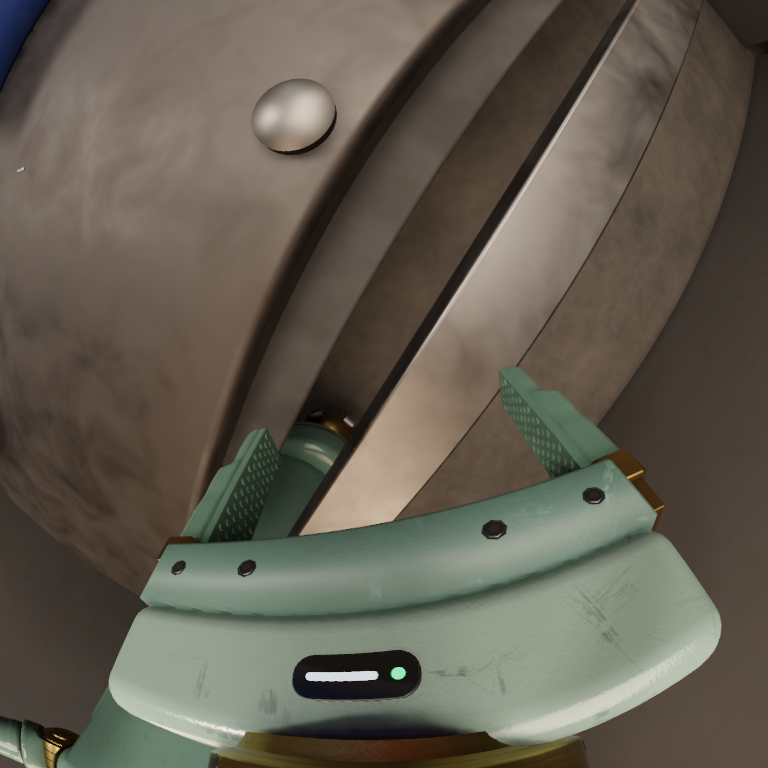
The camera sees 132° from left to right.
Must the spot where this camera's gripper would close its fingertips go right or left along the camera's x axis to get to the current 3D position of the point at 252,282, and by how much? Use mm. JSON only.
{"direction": "left", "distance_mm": 66}

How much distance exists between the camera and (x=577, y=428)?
0.089 meters

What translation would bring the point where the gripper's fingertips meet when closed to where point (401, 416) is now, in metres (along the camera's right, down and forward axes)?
(0.011, 0.004, 0.051)

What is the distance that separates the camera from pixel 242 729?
0.026 metres

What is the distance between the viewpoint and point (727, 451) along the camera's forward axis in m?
0.542

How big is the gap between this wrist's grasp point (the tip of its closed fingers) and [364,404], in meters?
0.877

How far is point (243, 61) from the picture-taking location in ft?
0.334

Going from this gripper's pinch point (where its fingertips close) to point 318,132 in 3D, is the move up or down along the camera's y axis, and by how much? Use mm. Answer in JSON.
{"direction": "up", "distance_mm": 128}

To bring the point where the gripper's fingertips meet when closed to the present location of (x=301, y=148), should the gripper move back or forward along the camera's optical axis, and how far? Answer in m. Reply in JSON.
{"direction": "back", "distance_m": 0.031}

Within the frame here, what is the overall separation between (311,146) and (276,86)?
0.039 m

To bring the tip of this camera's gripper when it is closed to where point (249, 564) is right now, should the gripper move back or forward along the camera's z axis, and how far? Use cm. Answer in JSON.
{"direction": "back", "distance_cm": 9.3}

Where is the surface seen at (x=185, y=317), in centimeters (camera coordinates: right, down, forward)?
(-11.0, -3.7, 15.9)

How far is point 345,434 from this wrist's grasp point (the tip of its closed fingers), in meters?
0.771

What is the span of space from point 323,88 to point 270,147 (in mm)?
38

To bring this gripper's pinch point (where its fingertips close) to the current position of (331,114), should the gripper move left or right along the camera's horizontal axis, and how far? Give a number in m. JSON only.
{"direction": "left", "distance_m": 0.023}

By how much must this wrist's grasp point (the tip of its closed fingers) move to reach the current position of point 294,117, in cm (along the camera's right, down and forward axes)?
(-3.9, -13.3, -4.2)

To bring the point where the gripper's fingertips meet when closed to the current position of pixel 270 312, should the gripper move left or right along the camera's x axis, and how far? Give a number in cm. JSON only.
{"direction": "left", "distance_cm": 6.0}

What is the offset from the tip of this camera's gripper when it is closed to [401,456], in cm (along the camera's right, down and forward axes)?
(1.2, 3.2, 6.3)

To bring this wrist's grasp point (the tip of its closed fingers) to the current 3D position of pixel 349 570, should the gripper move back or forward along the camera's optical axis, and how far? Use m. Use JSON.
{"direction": "back", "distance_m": 0.098}

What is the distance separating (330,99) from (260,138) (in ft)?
0.120
